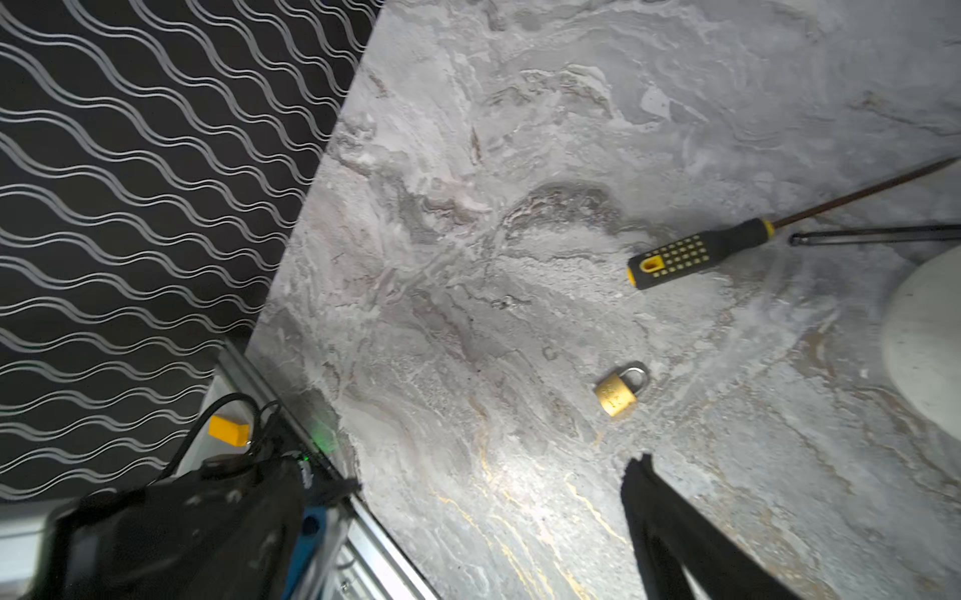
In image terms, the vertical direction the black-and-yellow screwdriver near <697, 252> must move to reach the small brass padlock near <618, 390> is down.
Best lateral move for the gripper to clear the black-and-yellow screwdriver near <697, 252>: left.
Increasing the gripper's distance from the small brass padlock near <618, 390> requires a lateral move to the left.
